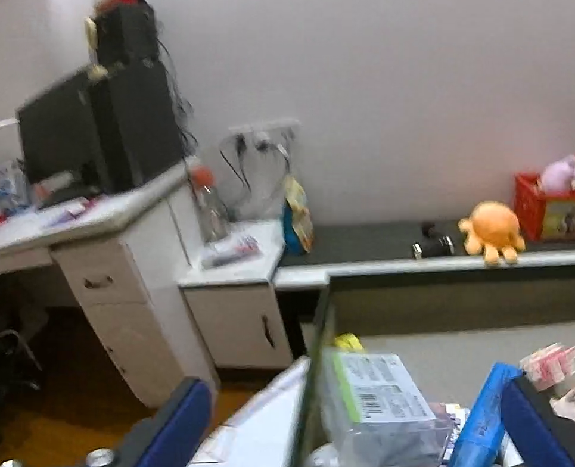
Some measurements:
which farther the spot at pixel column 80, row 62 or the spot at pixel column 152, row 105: The spot at pixel column 80, row 62
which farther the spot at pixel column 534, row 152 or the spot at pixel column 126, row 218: The spot at pixel column 534, row 152
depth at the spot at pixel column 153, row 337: 0.984 meters
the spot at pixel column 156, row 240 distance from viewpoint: 0.987 meters
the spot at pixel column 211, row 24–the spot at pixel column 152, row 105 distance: 0.337 meters
